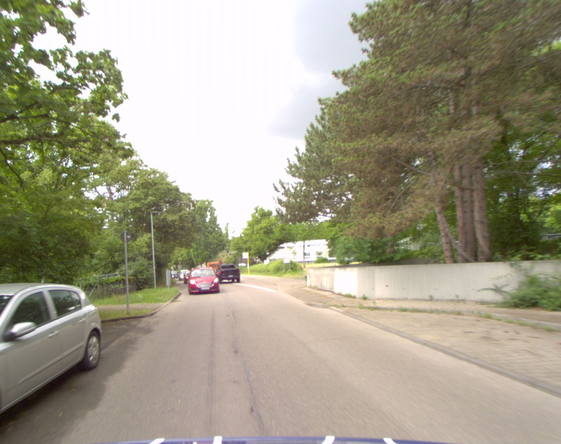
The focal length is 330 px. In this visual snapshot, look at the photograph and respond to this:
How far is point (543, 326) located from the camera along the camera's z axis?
7.55 metres

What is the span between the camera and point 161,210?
90.1 ft

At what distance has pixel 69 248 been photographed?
29.8 feet

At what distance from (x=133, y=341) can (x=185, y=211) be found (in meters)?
23.9

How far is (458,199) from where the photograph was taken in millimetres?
11628

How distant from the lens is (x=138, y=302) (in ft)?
47.6

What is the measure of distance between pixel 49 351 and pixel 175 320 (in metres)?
6.79

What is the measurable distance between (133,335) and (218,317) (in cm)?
317

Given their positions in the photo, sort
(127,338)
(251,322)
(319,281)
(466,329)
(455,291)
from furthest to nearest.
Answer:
(319,281) → (455,291) → (251,322) → (466,329) → (127,338)

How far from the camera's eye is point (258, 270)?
49.1 m

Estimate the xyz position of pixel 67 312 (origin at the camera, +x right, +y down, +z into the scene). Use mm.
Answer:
(-3176, 1311, 4322)

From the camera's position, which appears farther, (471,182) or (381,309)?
(471,182)

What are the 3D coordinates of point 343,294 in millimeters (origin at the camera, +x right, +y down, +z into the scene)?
(2353, 2878, 13490)

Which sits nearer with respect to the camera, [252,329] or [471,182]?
[252,329]

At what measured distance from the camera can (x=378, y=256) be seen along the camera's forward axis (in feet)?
74.8

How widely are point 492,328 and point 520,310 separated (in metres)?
1.60

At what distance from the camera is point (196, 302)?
15.5m

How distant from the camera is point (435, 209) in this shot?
373 inches

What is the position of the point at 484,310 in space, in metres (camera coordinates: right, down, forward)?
(5.29, 2.42, 9.71)

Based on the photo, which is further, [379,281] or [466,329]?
[379,281]

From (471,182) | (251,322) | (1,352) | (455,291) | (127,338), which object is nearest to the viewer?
(1,352)

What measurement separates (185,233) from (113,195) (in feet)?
37.5

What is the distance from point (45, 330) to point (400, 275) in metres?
10.4
